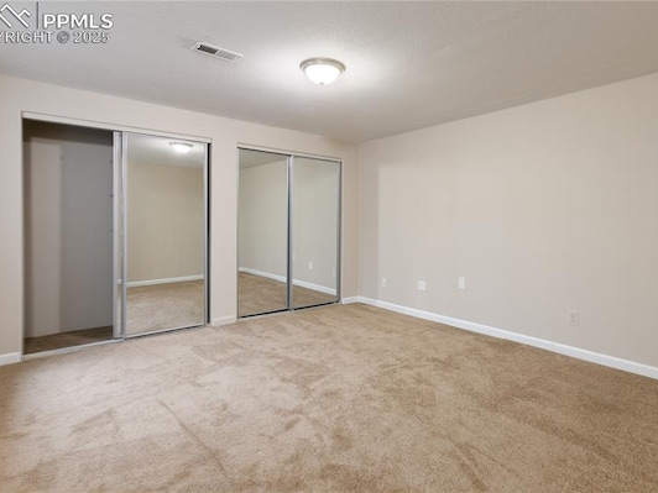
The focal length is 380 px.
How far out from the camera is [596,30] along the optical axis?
229cm

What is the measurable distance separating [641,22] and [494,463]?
8.94ft

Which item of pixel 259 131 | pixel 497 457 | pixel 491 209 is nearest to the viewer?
pixel 497 457

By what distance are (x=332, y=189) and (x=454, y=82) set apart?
2742 mm

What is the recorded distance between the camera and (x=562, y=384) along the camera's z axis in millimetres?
2807

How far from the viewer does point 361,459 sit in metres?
1.98

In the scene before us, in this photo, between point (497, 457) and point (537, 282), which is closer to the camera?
point (497, 457)

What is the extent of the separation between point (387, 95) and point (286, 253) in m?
2.56

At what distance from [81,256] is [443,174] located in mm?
4296

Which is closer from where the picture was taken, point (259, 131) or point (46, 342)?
point (46, 342)

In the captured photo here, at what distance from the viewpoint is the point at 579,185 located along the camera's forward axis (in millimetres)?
3340

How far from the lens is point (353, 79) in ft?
10.6

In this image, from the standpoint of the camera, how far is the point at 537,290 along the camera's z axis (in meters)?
3.68

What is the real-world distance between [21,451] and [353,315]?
138 inches

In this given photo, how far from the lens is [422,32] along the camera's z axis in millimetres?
2413

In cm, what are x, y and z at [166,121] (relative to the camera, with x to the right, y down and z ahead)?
(-174, -135, 420)

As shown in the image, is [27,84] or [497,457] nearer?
[497,457]

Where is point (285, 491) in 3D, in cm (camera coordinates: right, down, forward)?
(-20, 113, 176)

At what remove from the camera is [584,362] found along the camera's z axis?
324 centimetres

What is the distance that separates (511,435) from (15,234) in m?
4.19

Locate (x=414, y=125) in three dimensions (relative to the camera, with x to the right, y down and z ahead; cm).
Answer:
(109, -153, 469)

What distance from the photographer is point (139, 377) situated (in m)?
3.10

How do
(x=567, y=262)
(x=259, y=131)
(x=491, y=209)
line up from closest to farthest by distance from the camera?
(x=567, y=262)
(x=491, y=209)
(x=259, y=131)
